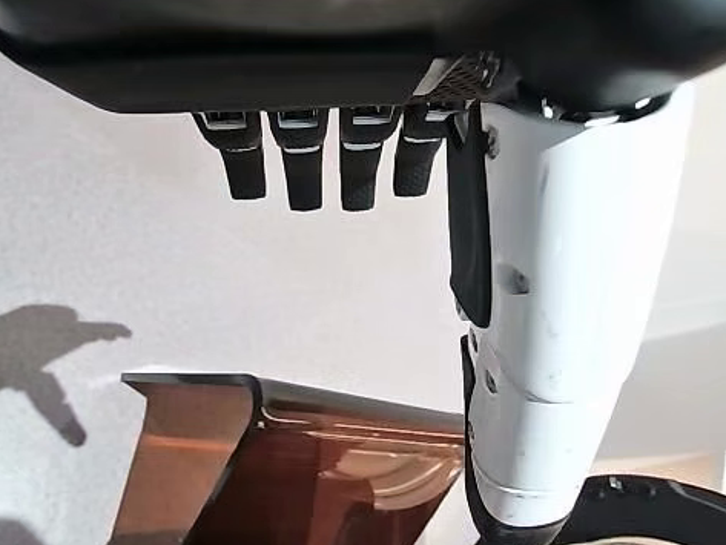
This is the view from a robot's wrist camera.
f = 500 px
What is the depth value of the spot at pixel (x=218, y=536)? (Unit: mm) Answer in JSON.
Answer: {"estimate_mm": 418}
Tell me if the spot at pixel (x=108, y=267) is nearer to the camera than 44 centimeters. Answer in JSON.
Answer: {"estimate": false}
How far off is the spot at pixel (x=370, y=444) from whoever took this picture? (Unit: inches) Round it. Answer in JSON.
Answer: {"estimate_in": 18}
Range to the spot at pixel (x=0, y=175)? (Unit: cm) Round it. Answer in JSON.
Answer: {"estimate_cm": 59}
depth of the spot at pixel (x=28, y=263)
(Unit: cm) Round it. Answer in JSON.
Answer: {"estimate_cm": 59}
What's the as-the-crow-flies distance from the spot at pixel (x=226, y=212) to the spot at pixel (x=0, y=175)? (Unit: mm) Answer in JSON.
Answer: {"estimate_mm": 314}
